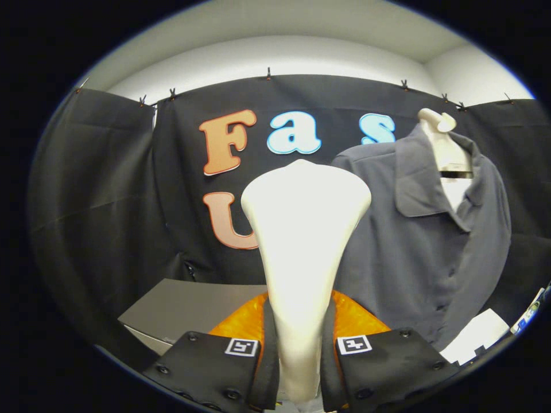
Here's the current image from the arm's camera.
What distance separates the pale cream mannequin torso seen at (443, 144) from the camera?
219 mm.

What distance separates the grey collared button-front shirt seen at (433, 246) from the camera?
211 mm.

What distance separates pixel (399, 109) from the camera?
744 mm.

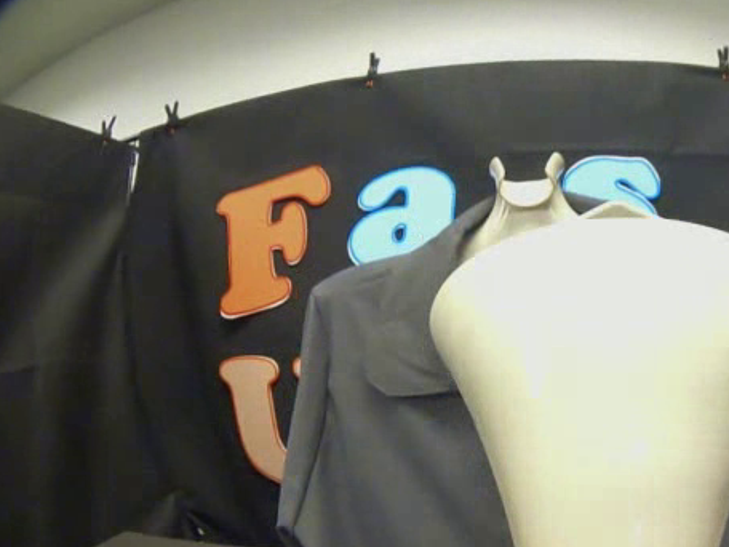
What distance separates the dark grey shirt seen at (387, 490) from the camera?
367 mm.

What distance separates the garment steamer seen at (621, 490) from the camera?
86 mm.

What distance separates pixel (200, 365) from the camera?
1225 mm.

